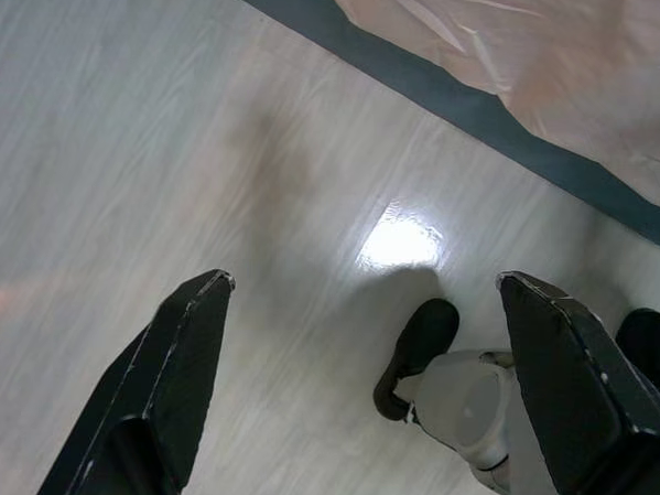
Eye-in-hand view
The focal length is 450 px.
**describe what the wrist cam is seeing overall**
The view looks down at a pale, streaky floor with a bright light reflection on it, framed by two worn gripper jaws at the bottom. A dark strip runs diagonally across the upper right, with wrinkled pinkish sheeting beyond it. Near the right jaw there's a dark rounded shoe-like shape and a smooth whitish object.

**the depth at pixel (338, 234)?**
0.64 m

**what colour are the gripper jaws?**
They're black, with some scuffed lighter edges.

**Camera-to-pixel (132, 165) range?**
0.67 m

**Tell me the distance between the camera and the pale wood-look floor at (149, 142).**
0.67 m

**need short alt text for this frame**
Downward view between two open gripper jaws over a shiny floor, with wrinkled sheeting in the top right corner.

